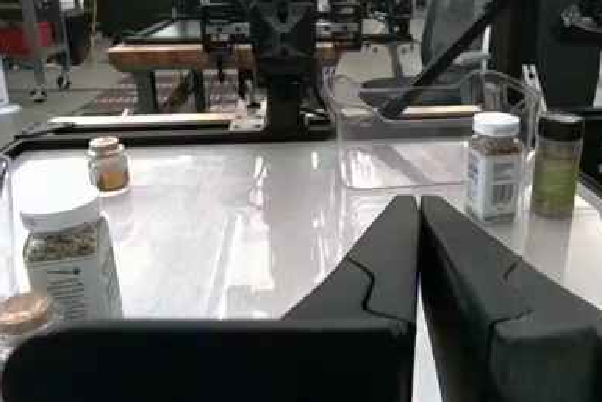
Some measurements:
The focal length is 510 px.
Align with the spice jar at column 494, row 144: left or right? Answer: right
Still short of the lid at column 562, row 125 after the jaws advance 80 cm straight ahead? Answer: No.
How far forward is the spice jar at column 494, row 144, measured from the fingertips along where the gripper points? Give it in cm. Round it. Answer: 37
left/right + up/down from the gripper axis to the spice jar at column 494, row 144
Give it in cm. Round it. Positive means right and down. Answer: 11, 13
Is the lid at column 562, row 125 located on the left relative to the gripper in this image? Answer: No.
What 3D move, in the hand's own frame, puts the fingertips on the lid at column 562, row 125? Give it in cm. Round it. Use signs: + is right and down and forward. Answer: 18, 11, 39
